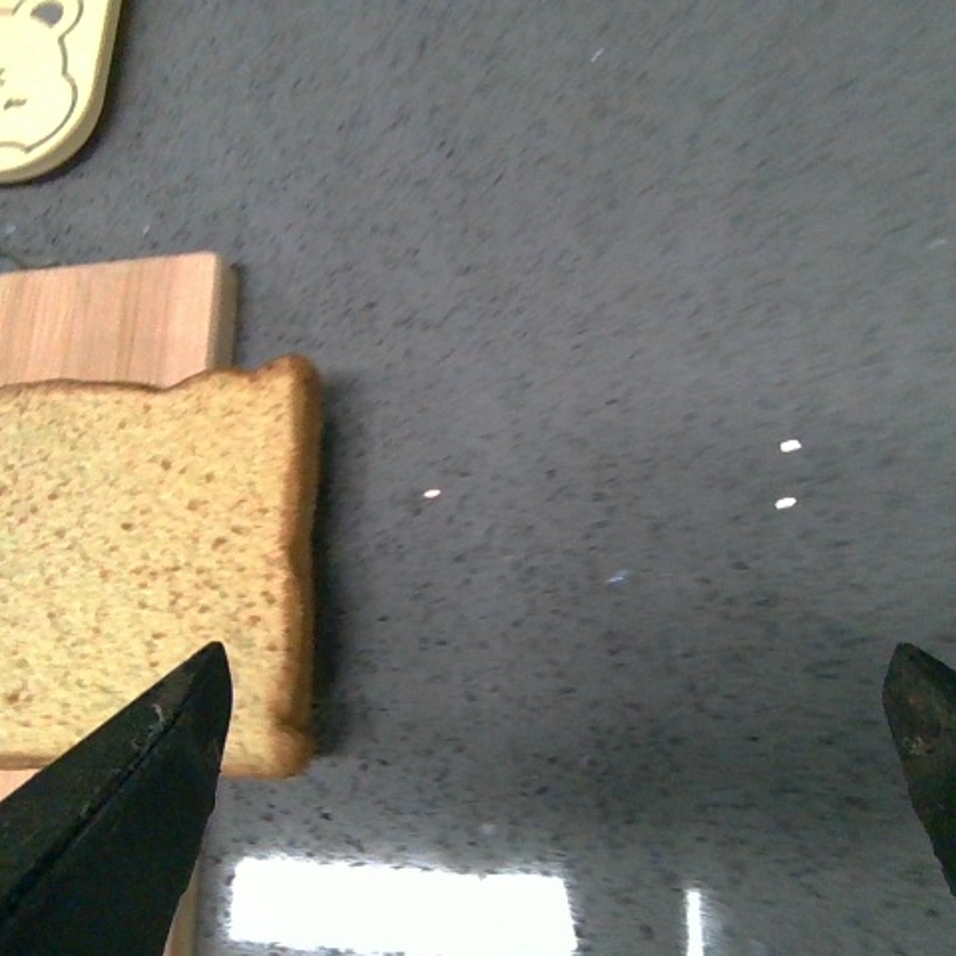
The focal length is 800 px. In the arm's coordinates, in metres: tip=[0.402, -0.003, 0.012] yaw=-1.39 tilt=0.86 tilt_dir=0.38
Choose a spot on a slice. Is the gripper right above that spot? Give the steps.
Slice: pixel (50, 538)
Where the gripper would land: (603, 710)
Offset right in the image ≈ -0.156 m
Offset up in the image ≈ 0.046 m
Image right, in the arm's axes = (cos(yaw), sin(yaw)) = (cos(-1.39), sin(-1.39)) = (0.180, -0.984)
Image up, in the arm's axes = (-sin(yaw), cos(yaw)) = (0.984, 0.180)
Move = offset right · image right + offset up · image up = -0.156 · (0.180, -0.984) + 0.046 · (0.984, 0.180) = (0.017, 0.162) m
Goal = tip + move = (0.402, -0.003) + (0.017, 0.162) = (0.419, 0.159) m
Distance to move = √(0.017² + 0.162²) = 0.163 m
Lined up (within 0.02 m)? 0.163 ≥ 0.02, so no
